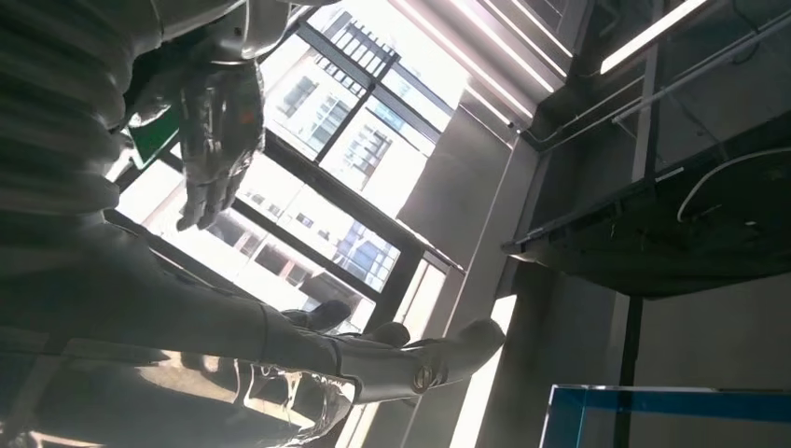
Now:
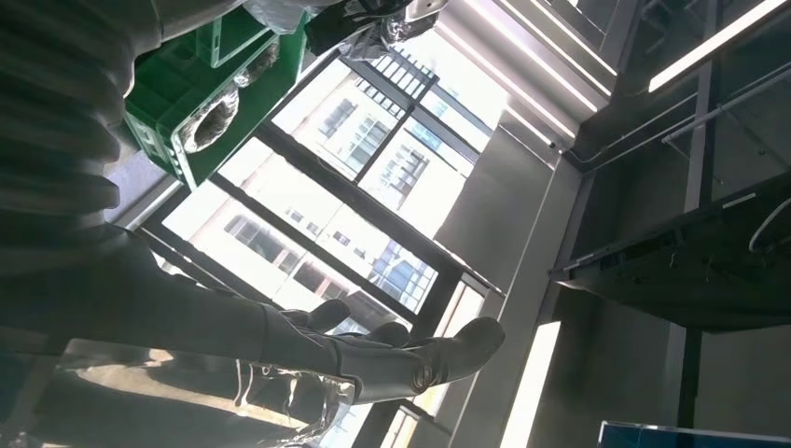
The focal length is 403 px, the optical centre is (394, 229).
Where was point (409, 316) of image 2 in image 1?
[374, 296]
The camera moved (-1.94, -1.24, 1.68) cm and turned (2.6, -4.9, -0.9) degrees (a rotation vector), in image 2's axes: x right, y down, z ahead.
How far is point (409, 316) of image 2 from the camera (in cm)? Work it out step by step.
In image 1: (374, 296)
Lens distortion: small
Without the rotation = (374, 296) rotated by (-2.6, 4.9, 0.9) degrees = (407, 315)
Disparity in x = 407 − 409 = -2 px, too small to triangulate
Depth by eye ≈ 318.3 cm
